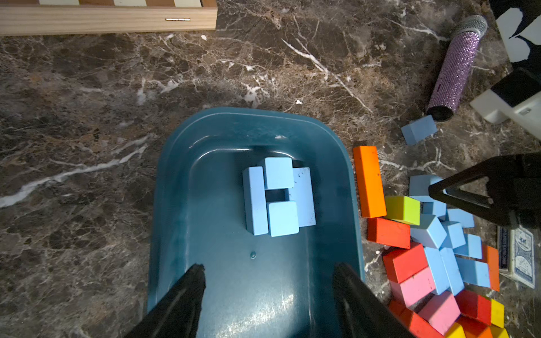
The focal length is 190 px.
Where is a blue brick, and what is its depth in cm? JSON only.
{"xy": [474, 270], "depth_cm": 26.9}
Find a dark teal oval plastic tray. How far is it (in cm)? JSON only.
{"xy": [267, 293], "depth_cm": 19.7}
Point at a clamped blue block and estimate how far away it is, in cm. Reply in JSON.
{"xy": [470, 250], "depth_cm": 27.0}
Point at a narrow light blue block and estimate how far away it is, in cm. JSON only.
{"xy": [252, 174], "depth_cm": 18.4}
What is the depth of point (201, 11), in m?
0.20
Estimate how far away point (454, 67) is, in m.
0.33
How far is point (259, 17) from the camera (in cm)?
25.6
